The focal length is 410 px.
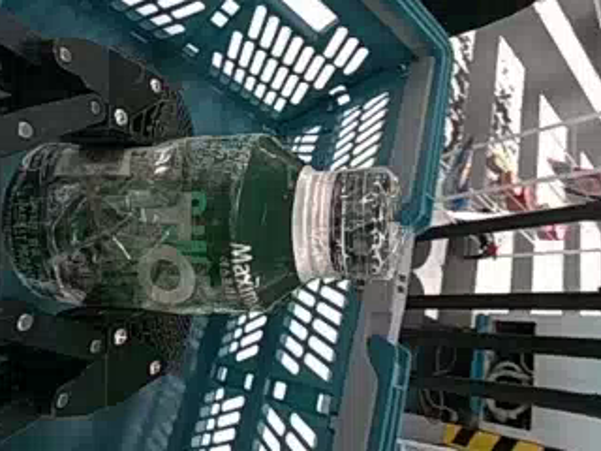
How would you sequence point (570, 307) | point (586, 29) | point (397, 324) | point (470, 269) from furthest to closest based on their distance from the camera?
point (586, 29) → point (470, 269) → point (570, 307) → point (397, 324)

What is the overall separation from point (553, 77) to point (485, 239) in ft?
6.97

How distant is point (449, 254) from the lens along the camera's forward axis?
2.17m

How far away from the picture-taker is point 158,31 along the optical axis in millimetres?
414

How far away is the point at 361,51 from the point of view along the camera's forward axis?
36.2 cm

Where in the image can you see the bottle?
(141, 226)

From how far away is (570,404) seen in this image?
44.56 inches

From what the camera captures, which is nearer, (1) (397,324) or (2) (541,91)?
(1) (397,324)

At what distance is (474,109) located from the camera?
2.44 m

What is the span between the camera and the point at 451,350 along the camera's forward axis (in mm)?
2006

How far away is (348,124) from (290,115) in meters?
0.11

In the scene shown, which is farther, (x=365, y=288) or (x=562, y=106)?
(x=562, y=106)

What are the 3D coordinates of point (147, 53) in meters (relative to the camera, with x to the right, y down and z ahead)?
(-0.155, -0.176, 0.431)

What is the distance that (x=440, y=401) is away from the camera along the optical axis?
1.96 metres

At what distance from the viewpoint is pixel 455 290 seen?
2111 millimetres

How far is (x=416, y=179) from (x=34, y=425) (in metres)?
0.35

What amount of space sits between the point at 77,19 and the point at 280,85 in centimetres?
19.5

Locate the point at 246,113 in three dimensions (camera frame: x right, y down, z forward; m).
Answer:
(-0.063, -0.134, 0.499)
